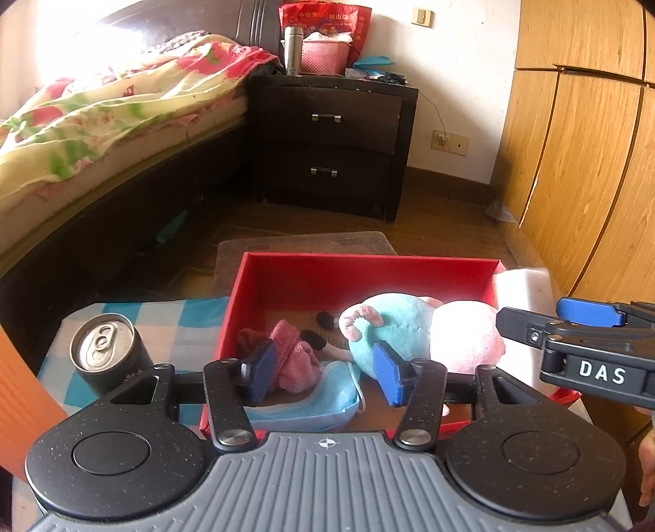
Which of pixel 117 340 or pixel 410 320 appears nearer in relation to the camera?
pixel 117 340

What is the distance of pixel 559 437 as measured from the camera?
0.05m

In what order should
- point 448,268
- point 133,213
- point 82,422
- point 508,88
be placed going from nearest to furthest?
point 82,422
point 448,268
point 133,213
point 508,88

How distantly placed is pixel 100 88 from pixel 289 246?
2.358 ft

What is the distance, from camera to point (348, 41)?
0.88 metres

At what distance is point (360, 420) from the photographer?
21.8cm

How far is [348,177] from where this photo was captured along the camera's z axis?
979 mm

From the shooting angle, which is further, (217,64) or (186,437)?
(217,64)

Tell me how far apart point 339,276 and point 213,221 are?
2.726 feet

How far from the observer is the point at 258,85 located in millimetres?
835

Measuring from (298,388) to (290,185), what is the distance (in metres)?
0.91

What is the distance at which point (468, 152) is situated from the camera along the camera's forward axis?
3.845ft

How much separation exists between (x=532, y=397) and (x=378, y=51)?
134.5 cm

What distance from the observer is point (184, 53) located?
834mm

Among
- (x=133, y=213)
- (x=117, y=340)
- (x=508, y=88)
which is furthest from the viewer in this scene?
(x=508, y=88)

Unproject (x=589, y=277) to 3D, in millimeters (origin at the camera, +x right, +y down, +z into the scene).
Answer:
(603, 1, 508)

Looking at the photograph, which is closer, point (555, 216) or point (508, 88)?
point (555, 216)

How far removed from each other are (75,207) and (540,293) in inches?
23.38

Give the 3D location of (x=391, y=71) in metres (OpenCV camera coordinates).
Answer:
(0.263, -0.836, 1.021)

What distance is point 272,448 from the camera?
0.187 ft

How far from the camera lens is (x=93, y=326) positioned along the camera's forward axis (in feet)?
0.55

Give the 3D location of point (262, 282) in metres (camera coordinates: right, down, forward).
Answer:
(-0.064, 0.006, 0.302)

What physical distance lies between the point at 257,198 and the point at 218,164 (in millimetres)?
294
